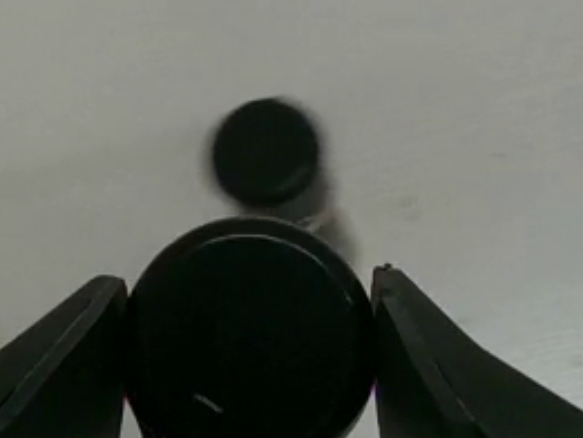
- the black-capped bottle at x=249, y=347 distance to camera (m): 0.13
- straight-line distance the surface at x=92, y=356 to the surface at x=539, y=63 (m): 0.33
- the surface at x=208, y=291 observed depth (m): 0.14
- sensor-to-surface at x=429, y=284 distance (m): 0.37
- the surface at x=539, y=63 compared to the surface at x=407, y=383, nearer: surface at x=407, y=383
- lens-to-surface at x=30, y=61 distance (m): 0.46
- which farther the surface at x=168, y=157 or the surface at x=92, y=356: surface at x=168, y=157
